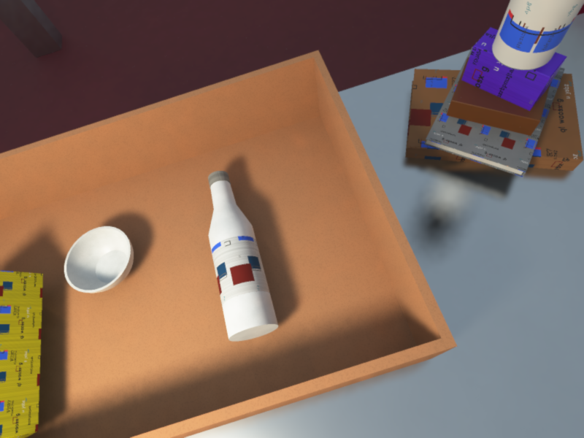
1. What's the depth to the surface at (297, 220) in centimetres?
53.1 centimetres
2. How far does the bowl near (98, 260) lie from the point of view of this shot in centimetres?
54.5 centimetres
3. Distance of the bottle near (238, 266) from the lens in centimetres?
44.9 centimetres
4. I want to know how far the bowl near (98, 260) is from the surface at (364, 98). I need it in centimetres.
48.1 centimetres
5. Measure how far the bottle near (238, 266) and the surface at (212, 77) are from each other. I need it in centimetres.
163.0 centimetres
